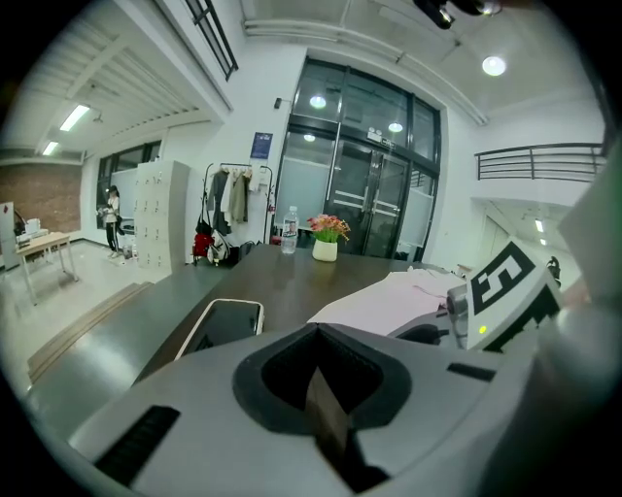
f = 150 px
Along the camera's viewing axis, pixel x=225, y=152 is 75.1 inches out.
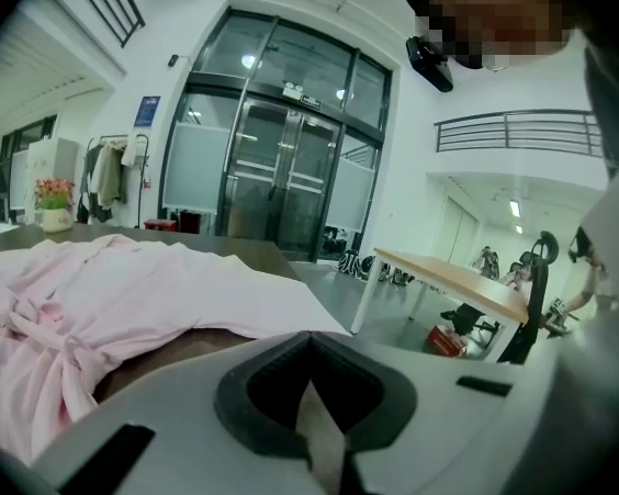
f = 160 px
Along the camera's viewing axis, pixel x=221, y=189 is 82.9 inches out.
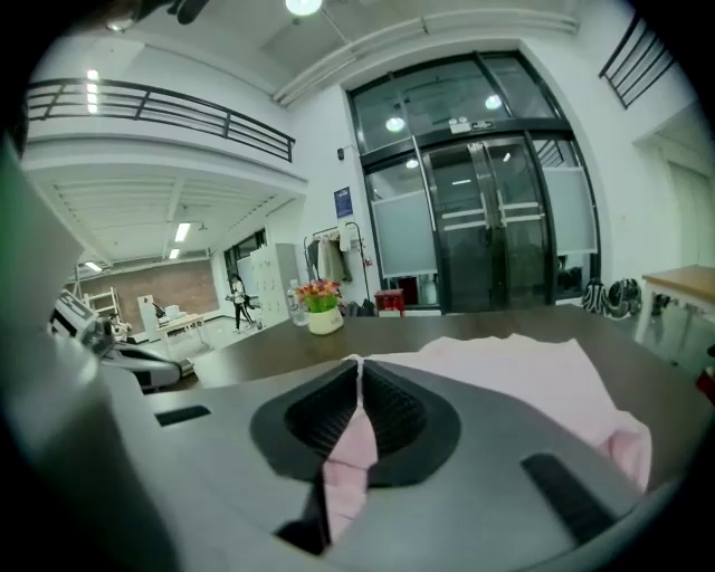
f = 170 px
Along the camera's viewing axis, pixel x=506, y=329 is 14.2 inches out.
